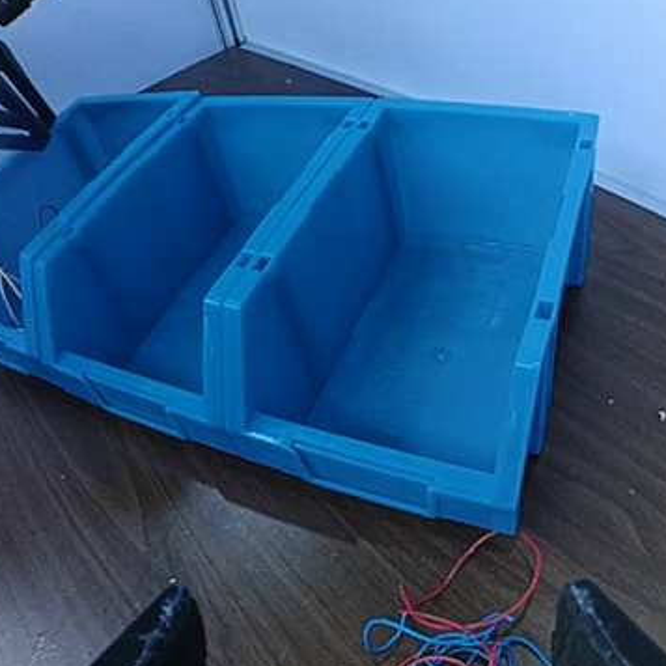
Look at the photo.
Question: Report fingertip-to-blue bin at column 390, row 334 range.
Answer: Roughly 32 cm.

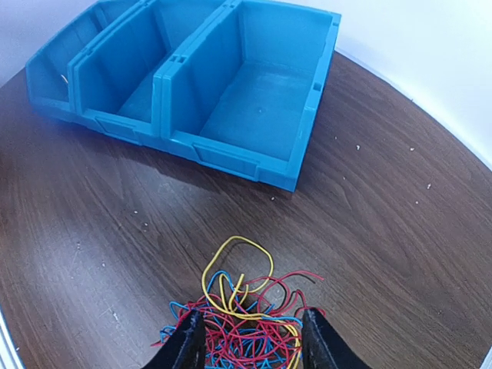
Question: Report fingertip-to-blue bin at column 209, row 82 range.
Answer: Roughly 29 cm.

